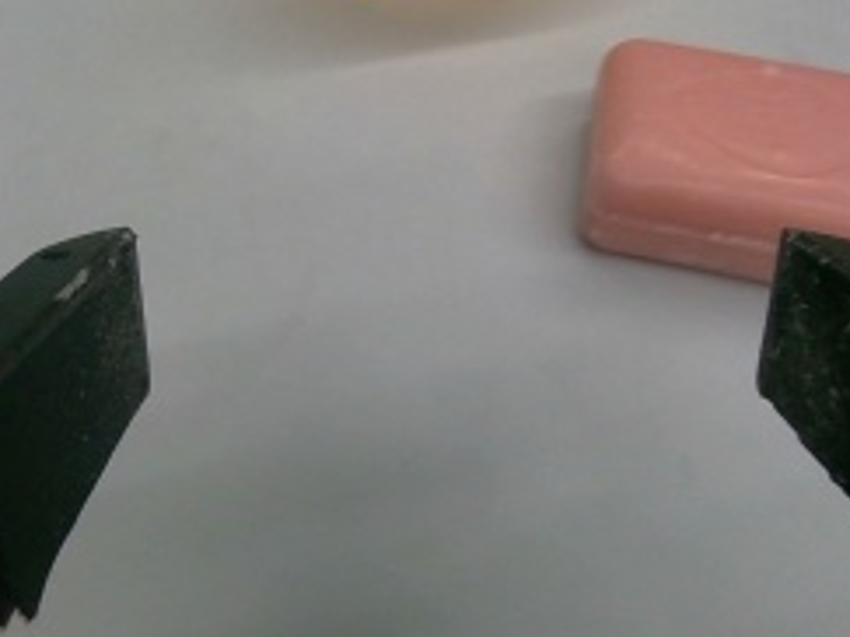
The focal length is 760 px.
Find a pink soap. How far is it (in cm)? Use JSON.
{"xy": [750, 145], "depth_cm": 16.7}
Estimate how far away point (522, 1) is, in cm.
23.9
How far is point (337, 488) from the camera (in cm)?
14.9
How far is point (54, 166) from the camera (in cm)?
19.7
